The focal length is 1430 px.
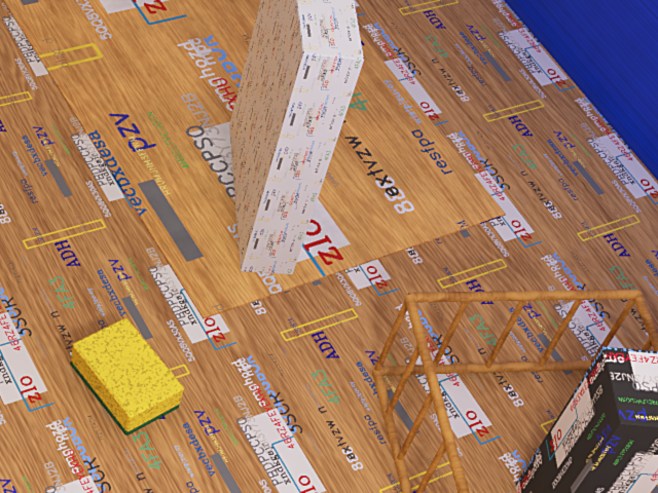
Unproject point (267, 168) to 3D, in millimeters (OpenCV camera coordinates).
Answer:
(-55, -70, 1289)

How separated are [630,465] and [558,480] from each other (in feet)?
0.257

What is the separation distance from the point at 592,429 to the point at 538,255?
14.85 inches

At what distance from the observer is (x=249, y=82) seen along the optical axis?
1412mm

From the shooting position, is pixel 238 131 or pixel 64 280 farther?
pixel 238 131

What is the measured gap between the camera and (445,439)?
46.01 inches

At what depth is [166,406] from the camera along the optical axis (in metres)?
1.253

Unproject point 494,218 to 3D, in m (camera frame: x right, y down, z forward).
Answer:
(0.174, -0.030, 1.515)

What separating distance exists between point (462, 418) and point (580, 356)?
0.517 feet

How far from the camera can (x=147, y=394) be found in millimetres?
1238

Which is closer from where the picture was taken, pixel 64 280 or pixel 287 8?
pixel 287 8

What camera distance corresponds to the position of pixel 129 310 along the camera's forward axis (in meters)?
1.332

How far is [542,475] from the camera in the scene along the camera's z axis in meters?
1.242

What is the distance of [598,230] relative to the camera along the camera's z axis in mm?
1542

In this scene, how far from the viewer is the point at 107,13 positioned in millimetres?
1582

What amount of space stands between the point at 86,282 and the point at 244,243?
156mm

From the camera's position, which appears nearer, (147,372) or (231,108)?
(147,372)
